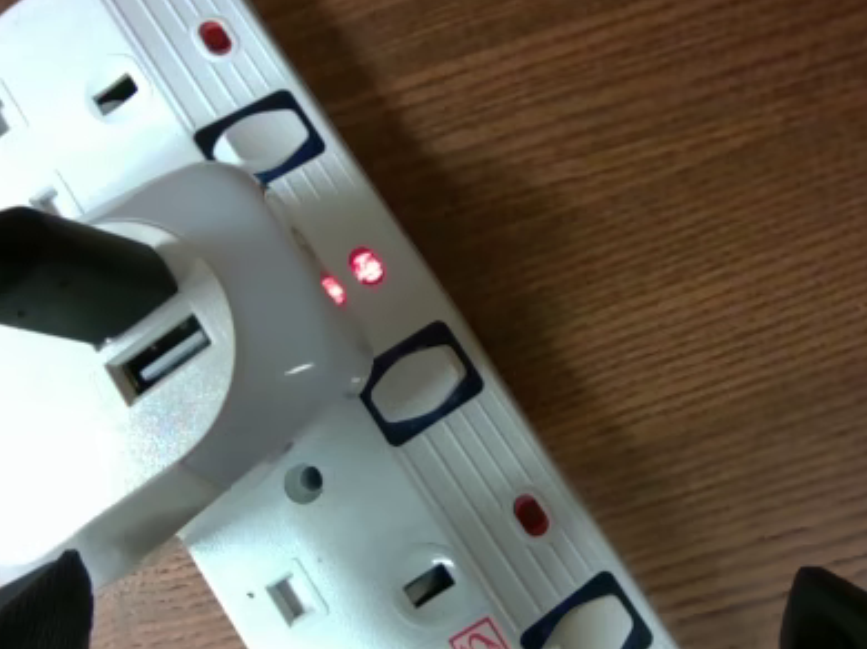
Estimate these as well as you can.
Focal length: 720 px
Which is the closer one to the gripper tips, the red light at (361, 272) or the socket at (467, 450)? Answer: socket
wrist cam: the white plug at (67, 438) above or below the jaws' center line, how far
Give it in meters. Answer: 0.015 up
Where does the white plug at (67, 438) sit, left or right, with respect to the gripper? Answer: left
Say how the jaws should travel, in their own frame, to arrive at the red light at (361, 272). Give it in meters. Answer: 0.014 left, 0.026 up, 0.055 forward
